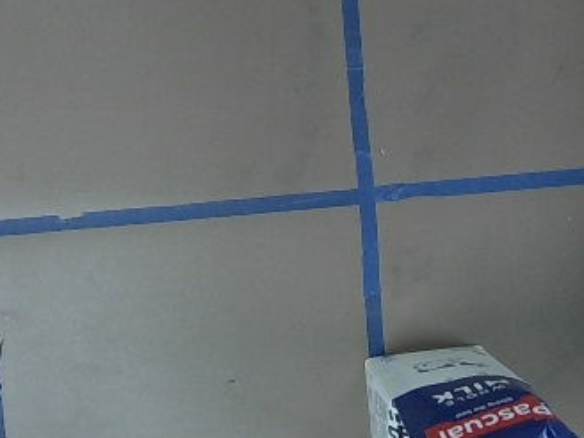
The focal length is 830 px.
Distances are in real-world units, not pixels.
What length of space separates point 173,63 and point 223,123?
0.047 metres

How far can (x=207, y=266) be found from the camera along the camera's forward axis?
0.519 meters

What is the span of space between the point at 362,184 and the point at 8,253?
0.225 meters

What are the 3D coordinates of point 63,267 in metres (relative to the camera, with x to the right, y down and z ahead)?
(-0.143, 0.031, 0.519)

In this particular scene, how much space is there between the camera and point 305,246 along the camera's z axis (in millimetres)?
518

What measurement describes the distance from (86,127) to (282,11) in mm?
138

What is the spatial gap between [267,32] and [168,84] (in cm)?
6.8

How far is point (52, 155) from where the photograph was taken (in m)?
0.516

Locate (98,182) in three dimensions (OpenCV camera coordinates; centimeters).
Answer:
(-11.9, -2.2, 51.6)

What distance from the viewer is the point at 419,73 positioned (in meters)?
0.513

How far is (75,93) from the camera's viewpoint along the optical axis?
1.685 ft

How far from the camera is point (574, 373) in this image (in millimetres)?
522

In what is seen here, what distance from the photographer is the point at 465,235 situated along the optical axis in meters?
0.518

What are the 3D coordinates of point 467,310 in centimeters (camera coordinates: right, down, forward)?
(11.1, 5.8, 52.0)

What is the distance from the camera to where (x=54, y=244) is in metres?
0.518

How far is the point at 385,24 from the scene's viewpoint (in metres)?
0.511

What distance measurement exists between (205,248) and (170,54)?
4.71 inches

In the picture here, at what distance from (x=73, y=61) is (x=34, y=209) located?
3.68 inches
